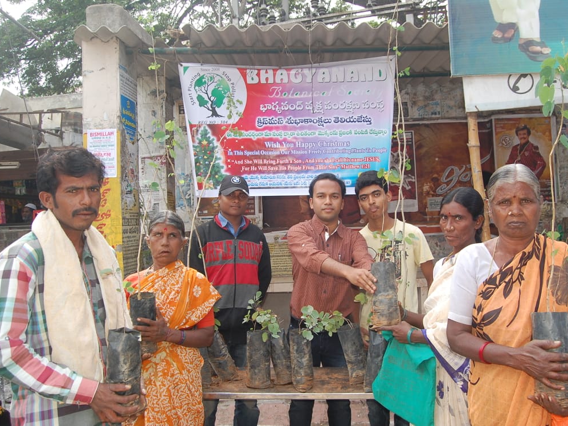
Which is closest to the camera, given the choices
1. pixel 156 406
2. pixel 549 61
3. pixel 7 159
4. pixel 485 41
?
pixel 549 61

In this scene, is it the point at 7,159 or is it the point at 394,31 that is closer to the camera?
the point at 394,31

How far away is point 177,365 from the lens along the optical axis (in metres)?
2.25

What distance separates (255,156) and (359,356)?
2515 mm

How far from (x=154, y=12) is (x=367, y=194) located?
13743mm

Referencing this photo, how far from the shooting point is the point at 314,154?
436 centimetres

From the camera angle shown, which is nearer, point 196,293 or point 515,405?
point 515,405

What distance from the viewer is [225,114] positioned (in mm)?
4334

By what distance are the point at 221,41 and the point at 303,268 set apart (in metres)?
2.42

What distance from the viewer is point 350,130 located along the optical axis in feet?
14.1

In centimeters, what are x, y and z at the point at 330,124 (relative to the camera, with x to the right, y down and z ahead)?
(48, -91, 435)

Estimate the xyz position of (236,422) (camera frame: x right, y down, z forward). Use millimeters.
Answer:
(-323, 1419, 2887)

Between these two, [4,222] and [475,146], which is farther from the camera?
[4,222]

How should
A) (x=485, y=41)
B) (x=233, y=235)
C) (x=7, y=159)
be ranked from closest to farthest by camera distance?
(x=233, y=235) → (x=485, y=41) → (x=7, y=159)

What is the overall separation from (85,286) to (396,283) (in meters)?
1.46

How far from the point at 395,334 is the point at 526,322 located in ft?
2.29

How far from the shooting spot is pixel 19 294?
4.77 feet

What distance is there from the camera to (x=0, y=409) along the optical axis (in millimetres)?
2637

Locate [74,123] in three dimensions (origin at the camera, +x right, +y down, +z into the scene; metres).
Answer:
(-4.59, -1.97, 9.46)

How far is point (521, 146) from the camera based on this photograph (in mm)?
5555

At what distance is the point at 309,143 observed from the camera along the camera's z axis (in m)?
4.37

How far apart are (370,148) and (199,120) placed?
1753 mm

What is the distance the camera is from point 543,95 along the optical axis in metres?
1.59
